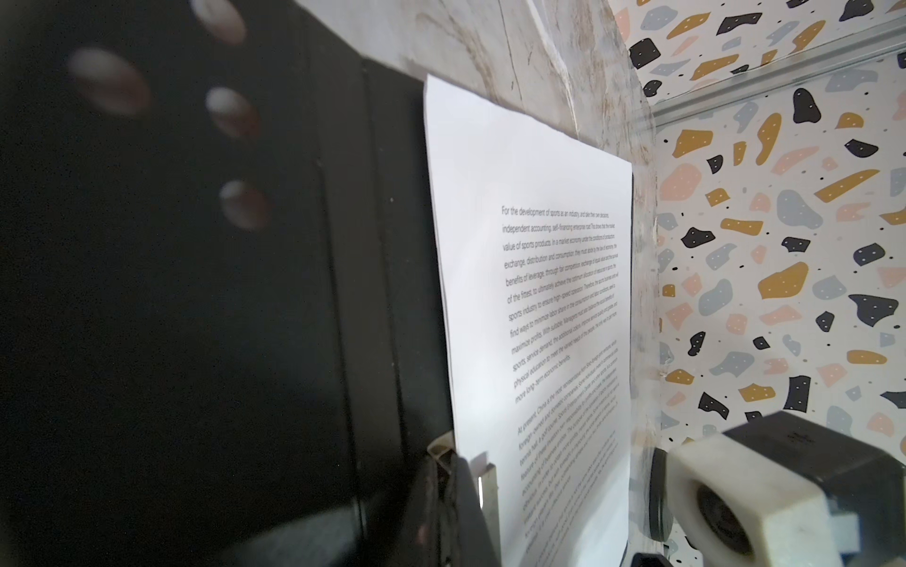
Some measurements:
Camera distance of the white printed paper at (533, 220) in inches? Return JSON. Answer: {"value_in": 5.9}
